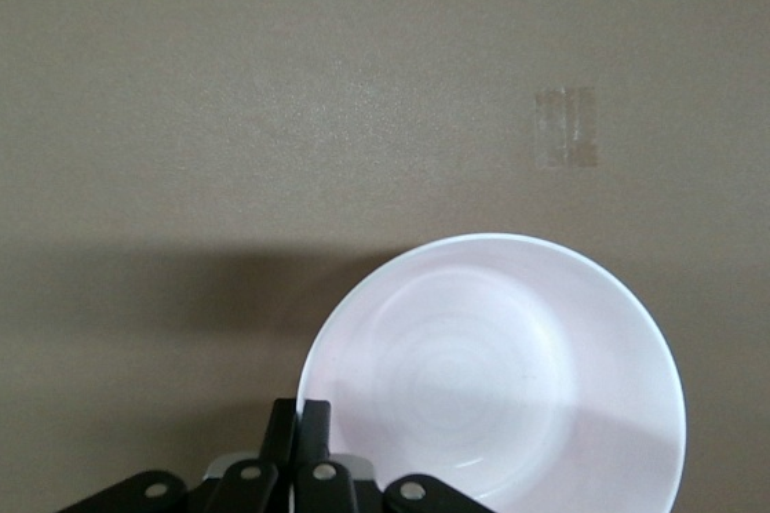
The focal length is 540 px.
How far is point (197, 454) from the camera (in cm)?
19.3
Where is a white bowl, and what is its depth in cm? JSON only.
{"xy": [489, 364], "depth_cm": 18.9}
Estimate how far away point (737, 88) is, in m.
0.195
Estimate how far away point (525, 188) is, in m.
0.194
